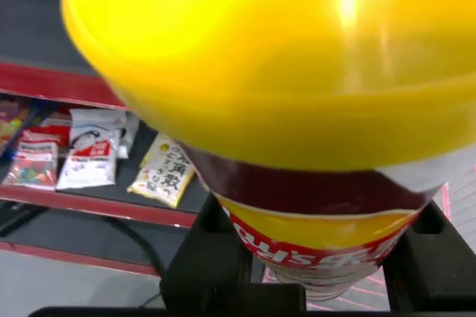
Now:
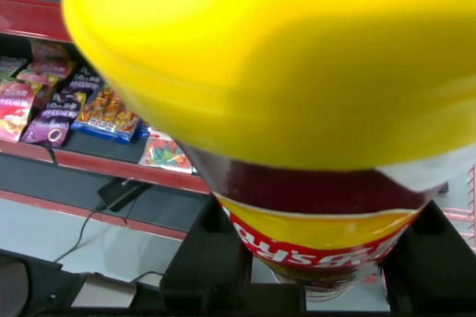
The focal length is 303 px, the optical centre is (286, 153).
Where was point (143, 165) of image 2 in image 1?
[7, 184]
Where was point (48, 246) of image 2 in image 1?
out of view
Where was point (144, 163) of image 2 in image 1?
[7, 182]
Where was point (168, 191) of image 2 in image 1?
[64, 214]
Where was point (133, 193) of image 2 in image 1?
[24, 218]
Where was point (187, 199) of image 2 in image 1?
[82, 221]
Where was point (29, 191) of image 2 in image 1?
out of view
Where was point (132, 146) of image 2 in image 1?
[1, 168]
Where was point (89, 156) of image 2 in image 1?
out of view
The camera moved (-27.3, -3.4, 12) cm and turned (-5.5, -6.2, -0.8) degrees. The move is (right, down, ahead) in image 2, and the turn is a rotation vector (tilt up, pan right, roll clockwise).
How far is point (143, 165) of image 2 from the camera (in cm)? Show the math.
Same point in image 1: (7, 184)
Lens distortion: small
With the camera's turn undone = (7, 184) rotated by (5.5, 6.2, 0.8) degrees = (63, 150)
Disparity in x = 63 - 143 = -80 px
Pixels from centre = 63 - 286 = -223 px
Depth = (focal length * move right - pixels from centre * move ahead) / disparity = (303 * (-27.3) - (-223) * 12) / (-80) = (-8271.9 - (-2676)) / (-80) = -5595.9 / (-80) = 69.9 cm
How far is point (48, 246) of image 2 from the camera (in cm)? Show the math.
Same point in image 1: out of view, so can't triangulate
Estimated depth ~ 108.5 cm
